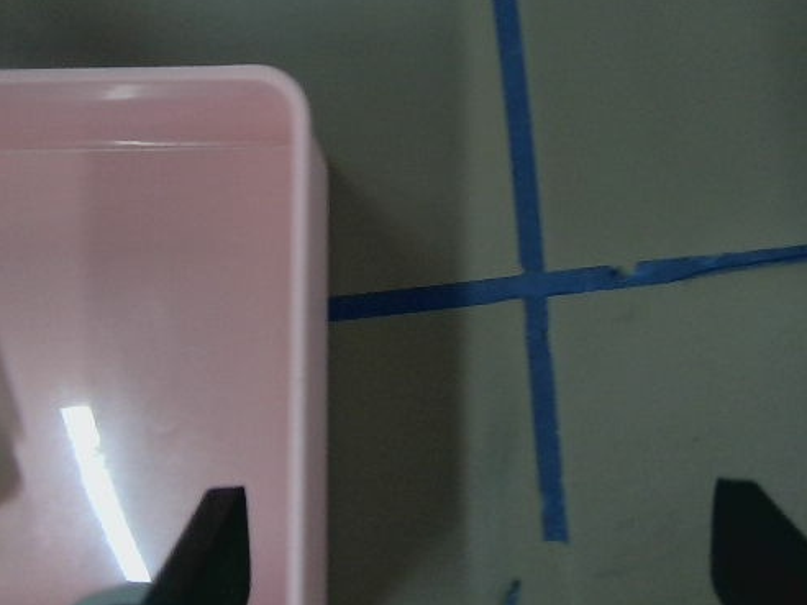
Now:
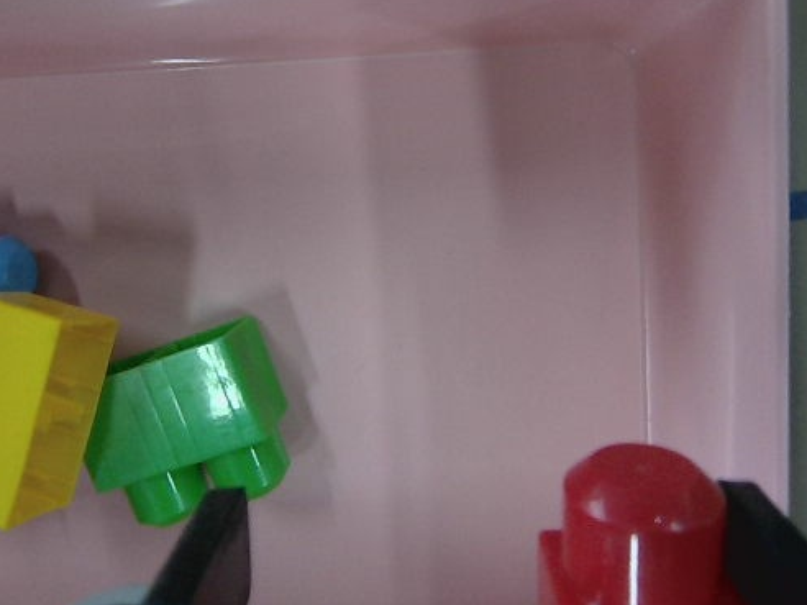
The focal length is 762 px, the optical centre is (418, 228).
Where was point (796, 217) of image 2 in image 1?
[462, 304]
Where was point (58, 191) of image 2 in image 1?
out of view
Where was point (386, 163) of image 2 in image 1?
[103, 241]
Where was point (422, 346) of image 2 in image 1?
[126, 409]
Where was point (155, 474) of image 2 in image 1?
out of view
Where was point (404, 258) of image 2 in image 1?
[114, 327]
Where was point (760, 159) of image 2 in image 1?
[302, 251]
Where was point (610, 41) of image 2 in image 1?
hidden
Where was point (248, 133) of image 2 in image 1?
out of view
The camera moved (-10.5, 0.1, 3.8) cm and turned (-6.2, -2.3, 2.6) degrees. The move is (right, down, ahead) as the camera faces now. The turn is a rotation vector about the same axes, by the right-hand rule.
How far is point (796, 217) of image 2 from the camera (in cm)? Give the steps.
Same point in image 1: (462, 304)
Lens distortion: small
With the camera's turn undone = (462, 304) rotated by (6.2, 2.3, -2.6) degrees = (494, 219)
Parallax in x = 494 - 796 = -302 px
Pixels from centre = 494 - 418 = 76 px
Depth = (focal length * move right - pixels from centre * move ahead) / parallax = (762 * (-10.5) - 76 * 3.8) / (-302) = (-8001 - 288.8) / (-302) = -8289.8 / (-302) = 27.4 cm
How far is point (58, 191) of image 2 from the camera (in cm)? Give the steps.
Same point in image 1: out of view, so can't triangulate
Depth by eye ~ 28.2 cm
